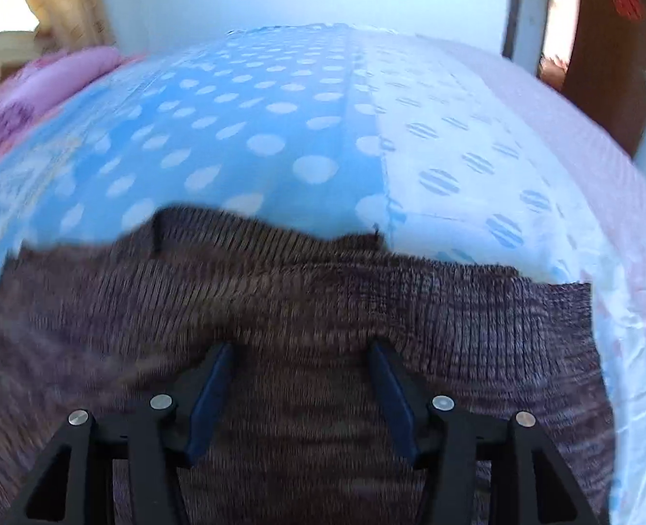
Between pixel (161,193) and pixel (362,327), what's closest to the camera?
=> pixel (362,327)
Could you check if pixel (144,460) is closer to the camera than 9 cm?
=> yes
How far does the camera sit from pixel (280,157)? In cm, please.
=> 20.9
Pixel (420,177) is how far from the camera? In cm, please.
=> 19.3
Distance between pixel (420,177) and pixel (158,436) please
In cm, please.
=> 20.2
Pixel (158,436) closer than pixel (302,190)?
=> yes
